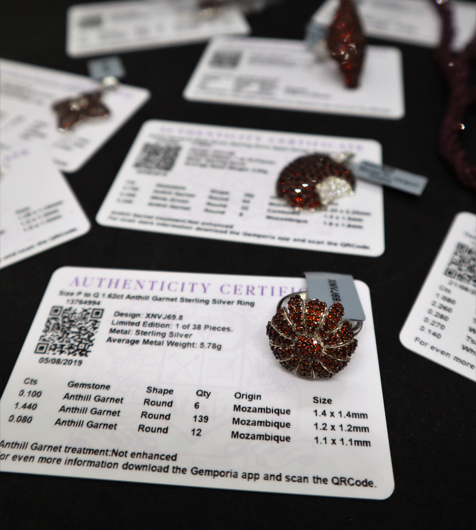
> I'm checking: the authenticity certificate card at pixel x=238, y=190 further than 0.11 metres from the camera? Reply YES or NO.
YES
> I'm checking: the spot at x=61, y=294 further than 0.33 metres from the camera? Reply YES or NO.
NO
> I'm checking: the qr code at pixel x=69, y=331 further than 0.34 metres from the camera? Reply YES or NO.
NO
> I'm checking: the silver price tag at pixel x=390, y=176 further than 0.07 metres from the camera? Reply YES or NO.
YES
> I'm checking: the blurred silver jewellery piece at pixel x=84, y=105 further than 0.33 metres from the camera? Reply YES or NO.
NO
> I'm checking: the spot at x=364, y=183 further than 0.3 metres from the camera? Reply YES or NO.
NO
